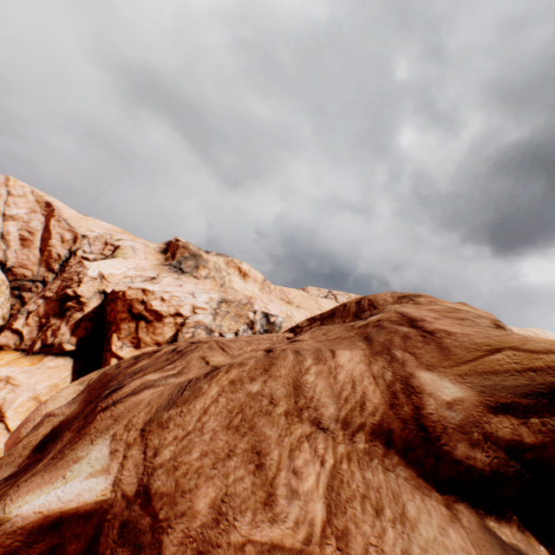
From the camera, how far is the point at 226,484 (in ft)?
13.1

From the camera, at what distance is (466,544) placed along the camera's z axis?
3.59 meters

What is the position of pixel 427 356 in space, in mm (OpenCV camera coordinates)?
(3416, 1802, 6301)

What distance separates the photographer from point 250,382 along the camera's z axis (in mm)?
5453

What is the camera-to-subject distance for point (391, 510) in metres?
3.87

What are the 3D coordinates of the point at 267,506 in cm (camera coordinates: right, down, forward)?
(-14, 313, 380)

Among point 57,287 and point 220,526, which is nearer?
point 220,526

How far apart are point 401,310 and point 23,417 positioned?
2647 cm

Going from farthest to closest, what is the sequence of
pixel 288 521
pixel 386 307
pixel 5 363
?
pixel 5 363 > pixel 386 307 > pixel 288 521

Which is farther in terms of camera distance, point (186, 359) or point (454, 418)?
point (186, 359)

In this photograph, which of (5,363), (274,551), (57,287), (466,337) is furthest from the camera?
(57,287)

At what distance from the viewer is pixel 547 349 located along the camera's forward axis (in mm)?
5457

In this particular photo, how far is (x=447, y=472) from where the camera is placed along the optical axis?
14.1 ft

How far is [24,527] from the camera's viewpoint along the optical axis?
3957mm

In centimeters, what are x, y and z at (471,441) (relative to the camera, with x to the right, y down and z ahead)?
(305, 259, 437)

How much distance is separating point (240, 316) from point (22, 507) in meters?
22.0

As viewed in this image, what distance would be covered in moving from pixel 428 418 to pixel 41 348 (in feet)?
97.3

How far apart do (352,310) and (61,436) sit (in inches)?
454

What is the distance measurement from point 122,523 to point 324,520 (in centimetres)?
275

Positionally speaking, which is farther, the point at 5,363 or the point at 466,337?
the point at 5,363

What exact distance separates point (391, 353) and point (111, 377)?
9358mm

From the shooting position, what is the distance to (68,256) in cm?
3275

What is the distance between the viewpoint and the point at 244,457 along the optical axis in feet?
14.2
